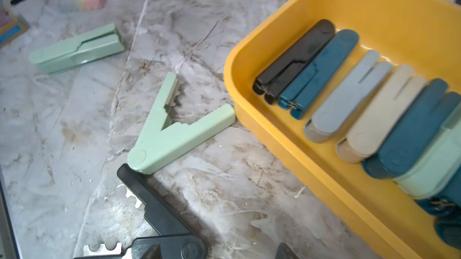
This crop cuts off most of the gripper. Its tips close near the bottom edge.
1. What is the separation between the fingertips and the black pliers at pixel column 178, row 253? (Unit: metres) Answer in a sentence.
The black pliers at pixel column 178, row 253 are located 0.094 m from the end effector's fingertips.
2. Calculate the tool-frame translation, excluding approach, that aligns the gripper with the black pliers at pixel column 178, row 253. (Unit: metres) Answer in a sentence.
In the tool frame, pointing the fingers straight at the black pliers at pixel column 178, row 253 calls for a shift of 0.040 m left and 0.069 m down.
